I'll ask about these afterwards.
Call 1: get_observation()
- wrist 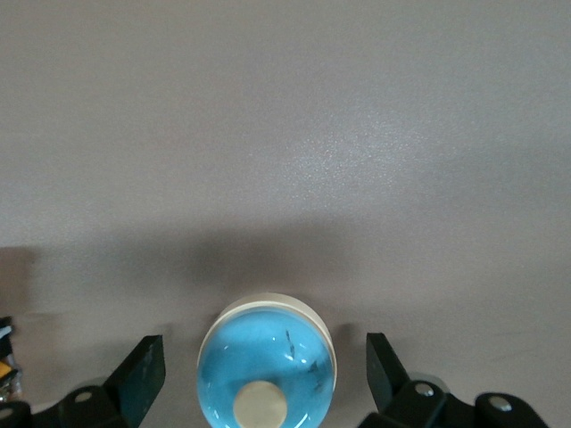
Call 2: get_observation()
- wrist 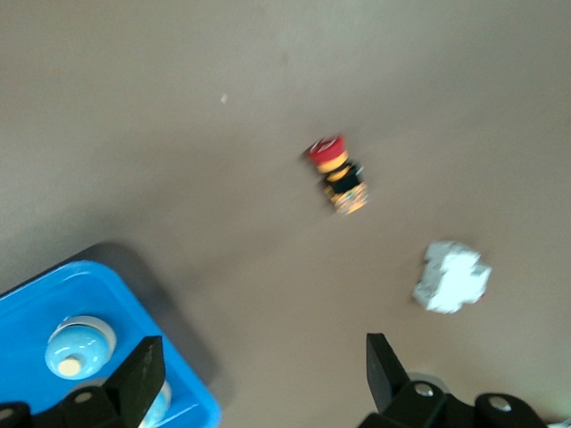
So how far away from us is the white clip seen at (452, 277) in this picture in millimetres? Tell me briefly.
Approximately 408 mm.

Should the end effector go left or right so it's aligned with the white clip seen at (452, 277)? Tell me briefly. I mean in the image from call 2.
Pretty sure it's right.

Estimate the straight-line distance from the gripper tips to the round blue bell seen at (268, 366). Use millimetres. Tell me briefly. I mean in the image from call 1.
Close to 33 mm.

